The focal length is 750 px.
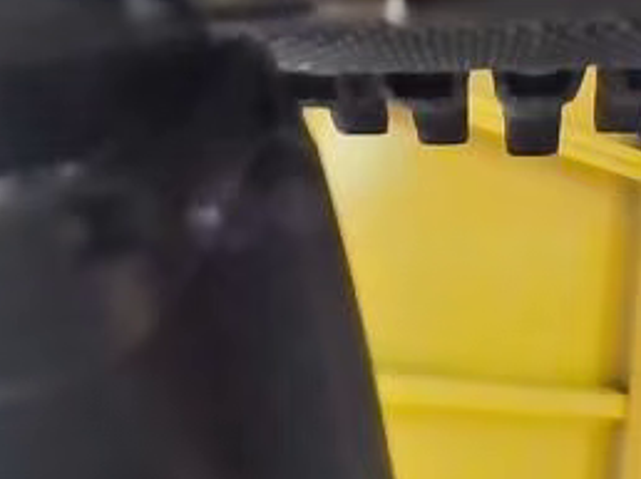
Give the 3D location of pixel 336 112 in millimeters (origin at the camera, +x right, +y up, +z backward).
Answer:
(3, 20, -117)

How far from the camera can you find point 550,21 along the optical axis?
0.211ft

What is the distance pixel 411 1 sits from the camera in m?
0.061

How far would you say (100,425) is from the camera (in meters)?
0.054

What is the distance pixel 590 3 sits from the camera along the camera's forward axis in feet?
0.198

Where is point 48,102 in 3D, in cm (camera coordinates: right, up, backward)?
(-1.9, 1.0, -5.5)

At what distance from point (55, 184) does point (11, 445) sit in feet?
0.058

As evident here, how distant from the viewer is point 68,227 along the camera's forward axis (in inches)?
2.00

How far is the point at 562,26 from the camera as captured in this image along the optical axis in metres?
0.068

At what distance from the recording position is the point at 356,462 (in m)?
0.072

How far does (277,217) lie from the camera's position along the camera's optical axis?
0.194 feet

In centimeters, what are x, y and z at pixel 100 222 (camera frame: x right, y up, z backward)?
(-1.4, 0.1, -5.1)

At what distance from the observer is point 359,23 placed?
0.063m
